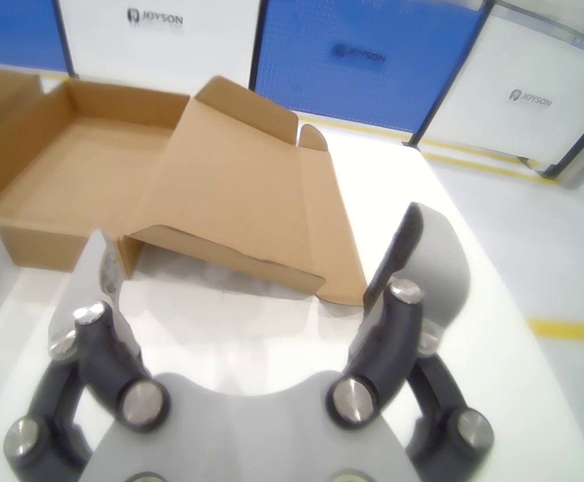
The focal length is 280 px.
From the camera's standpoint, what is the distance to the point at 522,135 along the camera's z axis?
2668 millimetres

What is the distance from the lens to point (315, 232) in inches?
14.80

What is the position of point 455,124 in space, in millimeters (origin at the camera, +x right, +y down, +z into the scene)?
(1466, -1047, 2534)

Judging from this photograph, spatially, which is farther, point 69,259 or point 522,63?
point 522,63

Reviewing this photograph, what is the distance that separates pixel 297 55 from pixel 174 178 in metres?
2.134

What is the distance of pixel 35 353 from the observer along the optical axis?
0.213 metres

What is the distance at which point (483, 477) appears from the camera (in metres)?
0.252

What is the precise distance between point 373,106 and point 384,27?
59.7 centimetres

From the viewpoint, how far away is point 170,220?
0.263 m

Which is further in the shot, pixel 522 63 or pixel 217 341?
pixel 522 63

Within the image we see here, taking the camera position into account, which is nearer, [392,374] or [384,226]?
[392,374]

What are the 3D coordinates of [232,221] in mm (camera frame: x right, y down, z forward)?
(-69, -22, 308)

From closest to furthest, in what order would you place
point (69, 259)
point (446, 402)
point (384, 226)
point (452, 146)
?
point (446, 402) → point (69, 259) → point (384, 226) → point (452, 146)

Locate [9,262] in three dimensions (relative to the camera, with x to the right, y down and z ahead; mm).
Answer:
(-275, 23, 232)

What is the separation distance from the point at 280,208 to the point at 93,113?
1.275 ft

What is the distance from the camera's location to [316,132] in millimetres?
518

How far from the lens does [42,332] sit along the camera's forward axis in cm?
22.3

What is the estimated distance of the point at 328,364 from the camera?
28.0cm

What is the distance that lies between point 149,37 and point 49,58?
0.892 m

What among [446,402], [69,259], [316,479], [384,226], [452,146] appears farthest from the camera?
[452,146]

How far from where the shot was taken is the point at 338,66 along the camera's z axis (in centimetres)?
205.4

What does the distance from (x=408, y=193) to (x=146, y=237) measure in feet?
1.441

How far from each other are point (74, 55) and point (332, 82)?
2.082m
